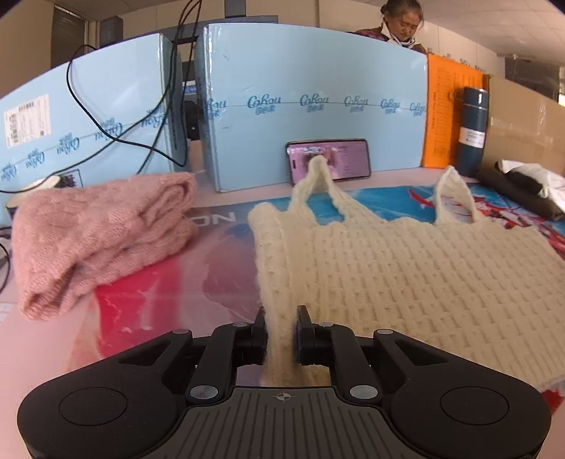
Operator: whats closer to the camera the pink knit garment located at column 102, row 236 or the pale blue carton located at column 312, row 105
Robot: The pink knit garment.
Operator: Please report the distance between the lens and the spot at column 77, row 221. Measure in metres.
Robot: 0.203m.
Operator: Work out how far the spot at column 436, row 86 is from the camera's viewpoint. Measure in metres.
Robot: 0.503m.
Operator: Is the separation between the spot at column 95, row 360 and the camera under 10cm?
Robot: No.
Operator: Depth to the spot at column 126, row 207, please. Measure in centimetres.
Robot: 20.5cm.
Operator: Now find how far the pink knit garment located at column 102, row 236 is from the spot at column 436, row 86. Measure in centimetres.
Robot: 68.9cm.
